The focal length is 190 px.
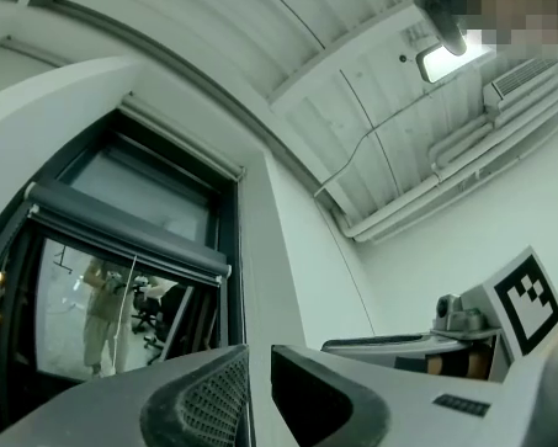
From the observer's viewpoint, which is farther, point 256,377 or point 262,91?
point 262,91

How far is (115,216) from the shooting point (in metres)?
0.444

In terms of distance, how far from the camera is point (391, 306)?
148.4 centimetres

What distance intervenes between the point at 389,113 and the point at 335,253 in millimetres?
1175

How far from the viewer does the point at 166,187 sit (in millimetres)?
1023

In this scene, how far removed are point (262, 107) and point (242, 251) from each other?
82.2 centimetres

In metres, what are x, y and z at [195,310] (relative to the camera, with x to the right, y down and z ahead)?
(-0.344, 0.353, 0.661)

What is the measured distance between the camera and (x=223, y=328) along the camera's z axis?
534mm

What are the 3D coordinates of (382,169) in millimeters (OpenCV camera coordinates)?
(973, -534, 1668)

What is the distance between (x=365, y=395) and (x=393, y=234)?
203.9cm

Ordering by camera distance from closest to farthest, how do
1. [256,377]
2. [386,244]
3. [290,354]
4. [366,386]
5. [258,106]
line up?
[366,386] < [290,354] < [256,377] < [258,106] < [386,244]

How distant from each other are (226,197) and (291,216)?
0.452m

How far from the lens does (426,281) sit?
1410 mm

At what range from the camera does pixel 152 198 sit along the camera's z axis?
0.898m

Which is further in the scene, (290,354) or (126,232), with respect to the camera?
(126,232)

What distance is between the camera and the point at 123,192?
77.3 cm

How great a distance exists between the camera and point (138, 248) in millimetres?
462

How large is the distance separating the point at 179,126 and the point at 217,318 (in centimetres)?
94.3

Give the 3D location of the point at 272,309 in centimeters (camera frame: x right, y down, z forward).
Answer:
(-1.6, 26.2, 52.5)

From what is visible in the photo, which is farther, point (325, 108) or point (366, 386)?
point (325, 108)

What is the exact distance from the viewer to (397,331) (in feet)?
4.356

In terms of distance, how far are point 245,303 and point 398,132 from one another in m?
1.730

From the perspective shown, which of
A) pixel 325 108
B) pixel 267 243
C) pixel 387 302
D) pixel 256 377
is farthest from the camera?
pixel 387 302
